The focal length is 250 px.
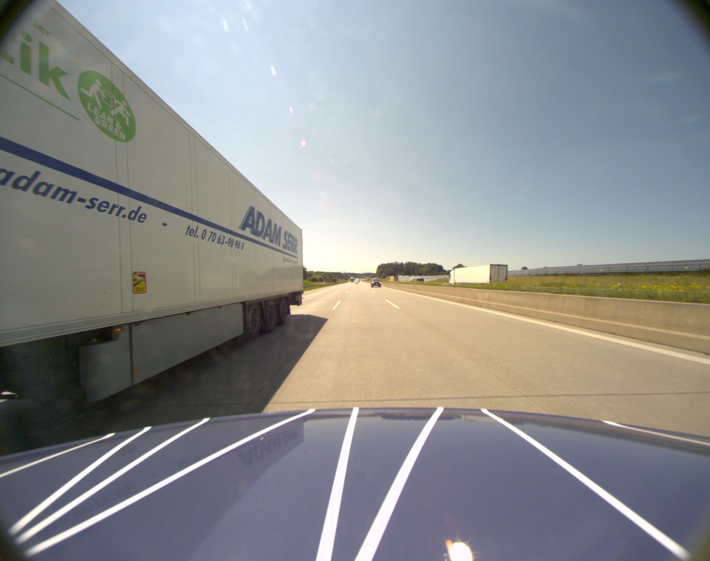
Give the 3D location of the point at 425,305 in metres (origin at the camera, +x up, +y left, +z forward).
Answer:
(-1.36, -4.28, 15.49)

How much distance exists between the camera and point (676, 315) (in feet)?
16.6

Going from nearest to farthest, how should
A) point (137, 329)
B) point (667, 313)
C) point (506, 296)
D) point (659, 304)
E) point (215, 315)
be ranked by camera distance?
point (137, 329) < point (215, 315) < point (667, 313) < point (659, 304) < point (506, 296)

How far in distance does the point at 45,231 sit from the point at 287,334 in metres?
6.25

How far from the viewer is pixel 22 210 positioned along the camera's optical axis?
192 cm

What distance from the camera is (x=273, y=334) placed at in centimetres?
799

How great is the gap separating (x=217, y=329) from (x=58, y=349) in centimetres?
254

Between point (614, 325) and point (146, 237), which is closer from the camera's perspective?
point (146, 237)

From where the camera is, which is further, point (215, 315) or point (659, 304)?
point (659, 304)

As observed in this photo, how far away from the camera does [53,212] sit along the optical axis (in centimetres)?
210

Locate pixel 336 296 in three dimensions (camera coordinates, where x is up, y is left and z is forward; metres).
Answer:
(-1.33, 2.04, 25.56)

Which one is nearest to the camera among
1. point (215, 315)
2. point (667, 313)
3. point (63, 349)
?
point (63, 349)

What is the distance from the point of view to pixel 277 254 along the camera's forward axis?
812cm

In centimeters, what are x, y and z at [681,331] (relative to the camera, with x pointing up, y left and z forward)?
(-95, -646, 495)

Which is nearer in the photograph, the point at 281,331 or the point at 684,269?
the point at 281,331

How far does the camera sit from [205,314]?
13.8 ft

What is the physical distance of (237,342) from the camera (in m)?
5.45

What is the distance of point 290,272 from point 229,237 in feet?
15.2

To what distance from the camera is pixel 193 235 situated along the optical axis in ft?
12.9

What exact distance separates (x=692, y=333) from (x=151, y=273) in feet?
30.3

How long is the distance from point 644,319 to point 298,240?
11.0 metres

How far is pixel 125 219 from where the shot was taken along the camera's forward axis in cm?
276

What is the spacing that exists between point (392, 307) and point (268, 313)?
28.6 ft
